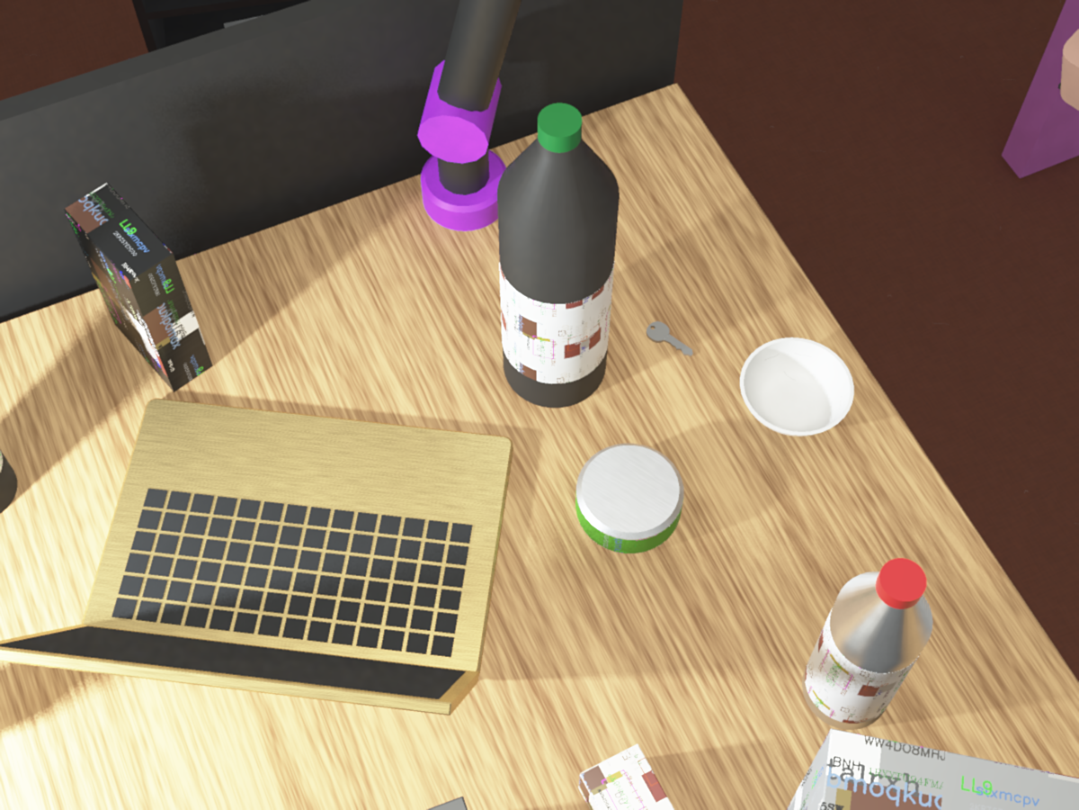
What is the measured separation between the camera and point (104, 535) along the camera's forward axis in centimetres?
119.1

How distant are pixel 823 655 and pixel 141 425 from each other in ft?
1.898

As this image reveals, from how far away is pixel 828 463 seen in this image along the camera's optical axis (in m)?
1.225

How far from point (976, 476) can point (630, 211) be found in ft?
3.553

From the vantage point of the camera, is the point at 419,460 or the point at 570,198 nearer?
the point at 570,198

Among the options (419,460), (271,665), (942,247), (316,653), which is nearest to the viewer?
(271,665)

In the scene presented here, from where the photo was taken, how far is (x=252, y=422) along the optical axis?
1229 mm

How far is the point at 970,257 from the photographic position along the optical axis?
2.432 meters

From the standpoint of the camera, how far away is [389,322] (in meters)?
1.293

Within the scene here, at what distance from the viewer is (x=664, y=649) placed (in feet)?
3.753

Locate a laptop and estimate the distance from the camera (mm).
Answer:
[294,559], 1167 mm

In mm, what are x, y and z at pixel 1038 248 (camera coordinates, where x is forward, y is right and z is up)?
(2442, 817, 255)

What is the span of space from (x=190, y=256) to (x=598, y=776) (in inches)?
23.49

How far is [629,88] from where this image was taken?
144.7 centimetres

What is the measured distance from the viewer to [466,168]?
1.288 meters

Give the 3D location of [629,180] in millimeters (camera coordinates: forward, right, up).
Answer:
(1372, 83, 206)

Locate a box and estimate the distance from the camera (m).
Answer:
(139, 285), 1.128 m

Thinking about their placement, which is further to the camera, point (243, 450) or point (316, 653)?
point (243, 450)

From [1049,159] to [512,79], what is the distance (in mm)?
1446
